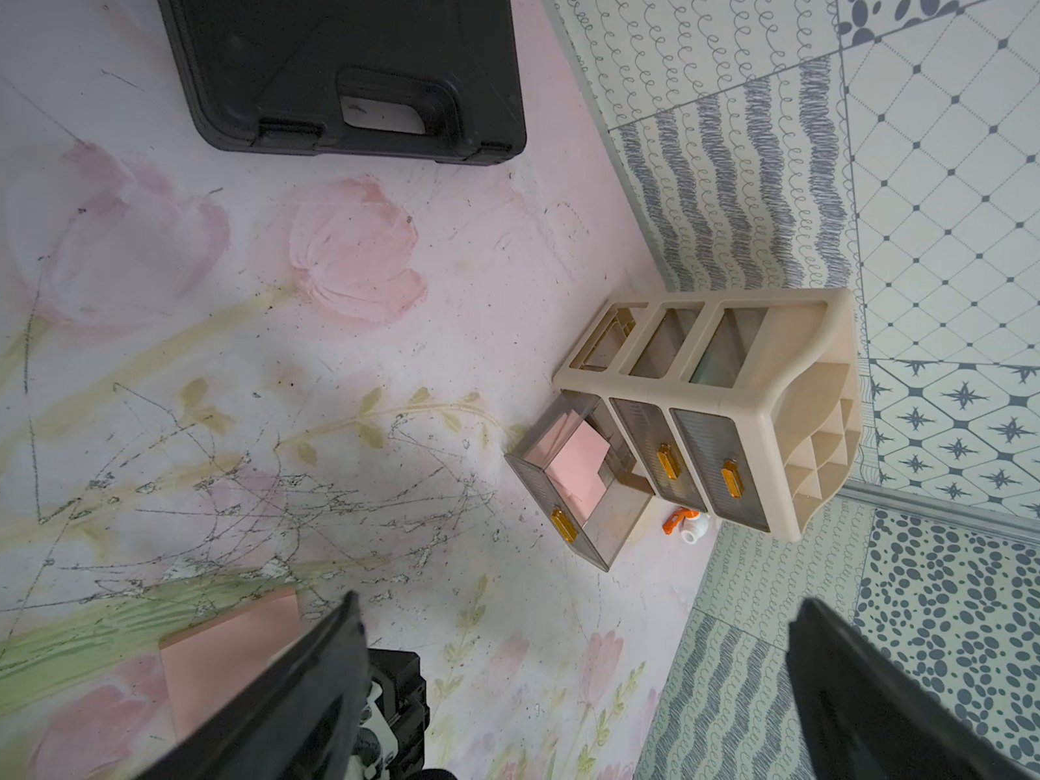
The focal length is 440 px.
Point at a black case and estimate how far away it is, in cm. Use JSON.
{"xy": [270, 58], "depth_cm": 24.8}
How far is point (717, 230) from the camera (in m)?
0.62
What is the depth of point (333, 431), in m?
0.35
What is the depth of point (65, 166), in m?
0.24
